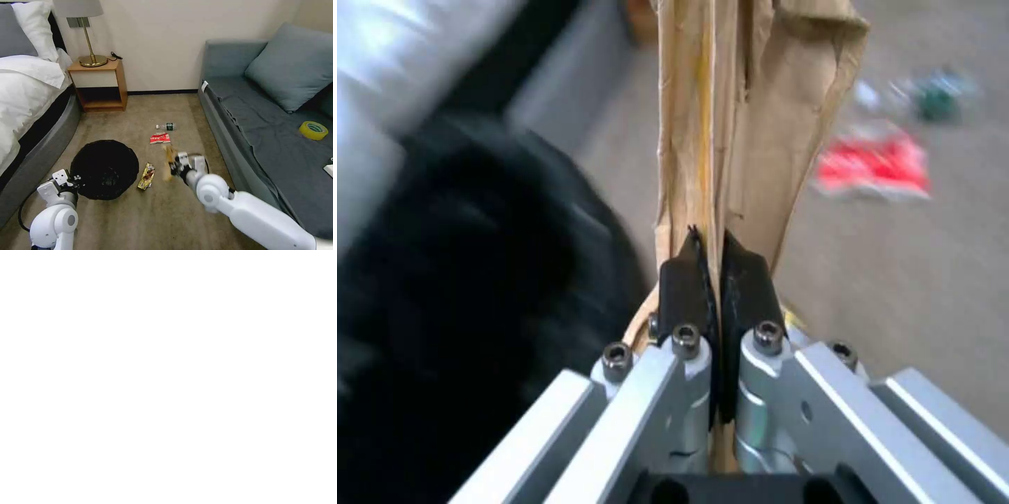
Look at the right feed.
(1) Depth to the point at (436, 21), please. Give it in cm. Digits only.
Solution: 64.1
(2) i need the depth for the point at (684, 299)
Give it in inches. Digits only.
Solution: 4.2
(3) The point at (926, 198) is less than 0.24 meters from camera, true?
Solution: nope
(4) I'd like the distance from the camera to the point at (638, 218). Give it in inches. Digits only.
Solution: 31.0
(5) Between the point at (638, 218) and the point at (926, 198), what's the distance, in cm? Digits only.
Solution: 55.1
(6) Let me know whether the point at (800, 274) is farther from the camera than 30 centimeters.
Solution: yep
